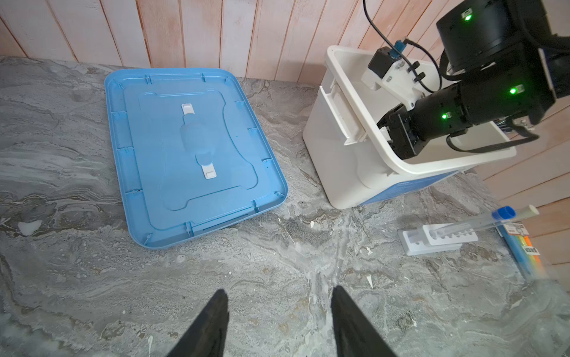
How far is the blue lid located at <200, 175> from the end of the gripper fingers (cm)? Use a full sentence.
Answer:
Measured from the fingertips, the blue lid located at <200, 175> is 28.2 cm away.
How much more must the gripper move forward for its fingers to be level with the bin located at <365, 175> (cm)? Use a full sentence.
Answer:
The approach depth from the fingertips to the bin located at <365, 175> is about 20.1 cm.
Left or right: which way must the jaws travel to line up with the bin located at <365, 175>? Use a full sentence.
Answer:
In this image, the bin located at <365, 175> sits on the gripper's right.
